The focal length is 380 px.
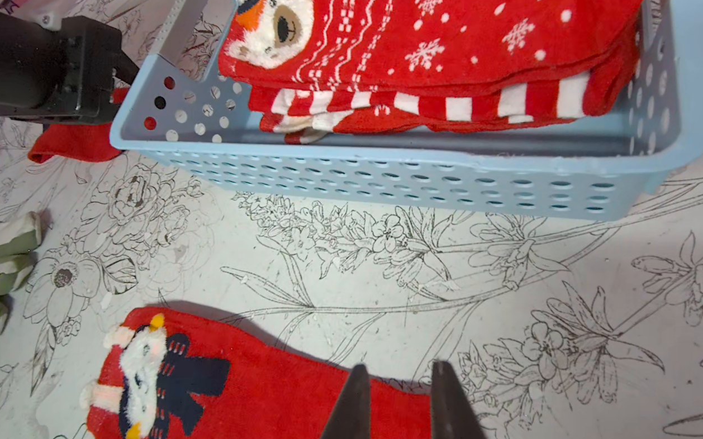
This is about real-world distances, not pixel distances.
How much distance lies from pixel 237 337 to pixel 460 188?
159 millimetres

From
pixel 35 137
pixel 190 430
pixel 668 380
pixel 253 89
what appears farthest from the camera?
pixel 35 137

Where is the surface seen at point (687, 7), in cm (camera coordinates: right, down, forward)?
(11.6, -6.8, 10.9)

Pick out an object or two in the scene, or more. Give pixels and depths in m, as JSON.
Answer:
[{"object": "striped sock", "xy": [452, 106], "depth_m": 0.197}, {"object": "blue basket", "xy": [395, 166], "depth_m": 0.163}, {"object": "snowflake sock", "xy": [452, 34], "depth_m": 0.187}]

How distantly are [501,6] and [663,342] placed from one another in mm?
162

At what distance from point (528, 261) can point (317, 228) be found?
0.133 meters

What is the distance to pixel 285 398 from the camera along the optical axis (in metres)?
0.224

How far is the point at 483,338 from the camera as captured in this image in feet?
0.623

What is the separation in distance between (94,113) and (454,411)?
1.019 feet

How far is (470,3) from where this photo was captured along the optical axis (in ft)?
0.618

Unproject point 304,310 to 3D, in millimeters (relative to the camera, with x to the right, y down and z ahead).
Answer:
(-26, 50, 243)

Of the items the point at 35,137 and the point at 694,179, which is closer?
the point at 694,179

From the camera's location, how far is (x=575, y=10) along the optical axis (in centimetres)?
13.9

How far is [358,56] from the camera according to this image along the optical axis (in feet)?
0.685

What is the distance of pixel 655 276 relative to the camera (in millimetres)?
161

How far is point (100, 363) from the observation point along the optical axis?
1.010ft

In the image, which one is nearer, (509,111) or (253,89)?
(509,111)

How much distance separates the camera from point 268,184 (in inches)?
9.98
